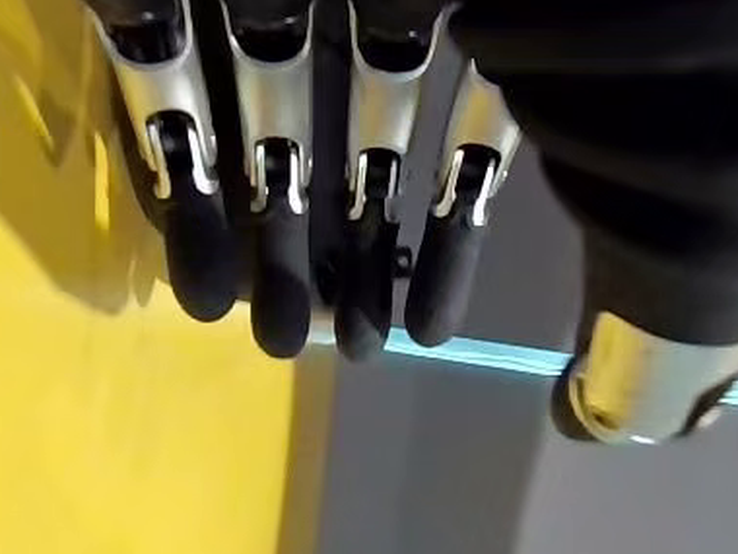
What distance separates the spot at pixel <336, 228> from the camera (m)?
0.126 meters
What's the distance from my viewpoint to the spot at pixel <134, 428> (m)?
0.176 meters
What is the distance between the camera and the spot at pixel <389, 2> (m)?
0.068 meters
